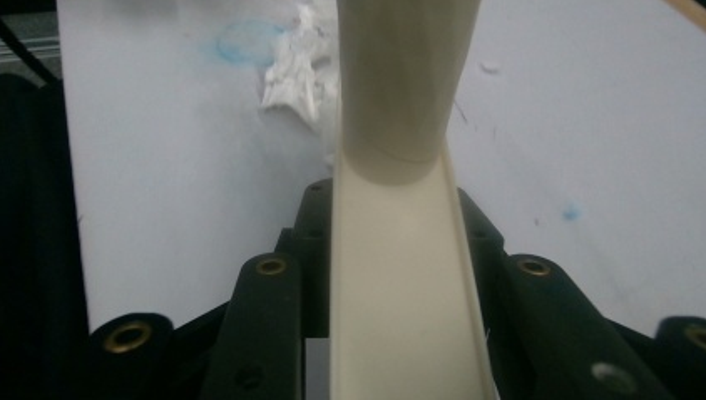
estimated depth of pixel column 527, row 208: 19.4 centimetres
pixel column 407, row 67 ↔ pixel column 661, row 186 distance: 22.8 centimetres
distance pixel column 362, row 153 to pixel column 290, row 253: 3.1 centimetres
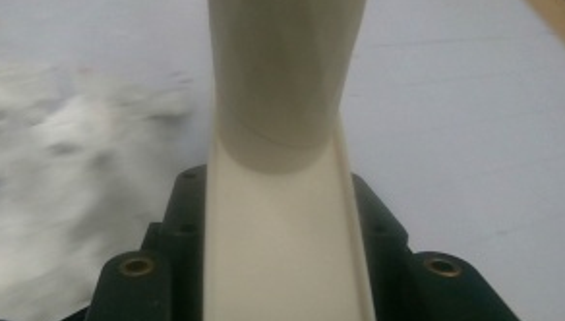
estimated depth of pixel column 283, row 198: 8.7 centimetres
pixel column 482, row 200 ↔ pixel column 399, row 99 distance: 6.4 centimetres
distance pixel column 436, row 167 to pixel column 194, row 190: 14.9 centimetres
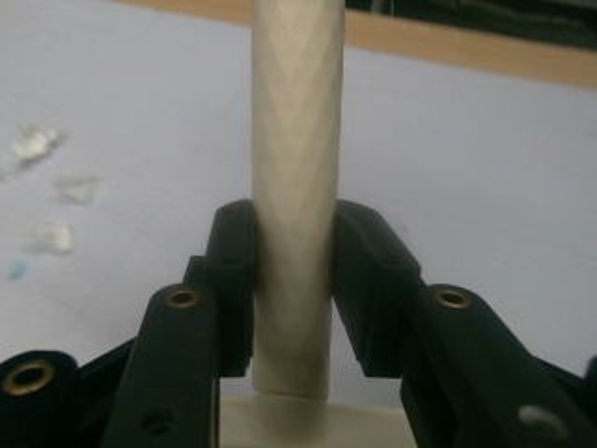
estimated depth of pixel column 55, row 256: 20.4 centimetres
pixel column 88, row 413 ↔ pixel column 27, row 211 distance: 20.5 centimetres
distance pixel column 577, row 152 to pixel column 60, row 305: 31.7 centimetres
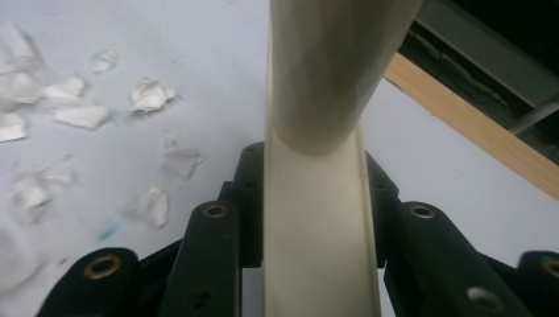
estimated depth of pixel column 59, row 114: 17.7 centimetres
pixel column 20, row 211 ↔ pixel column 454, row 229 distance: 19.0 centimetres
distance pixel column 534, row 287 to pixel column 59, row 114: 22.9 centimetres
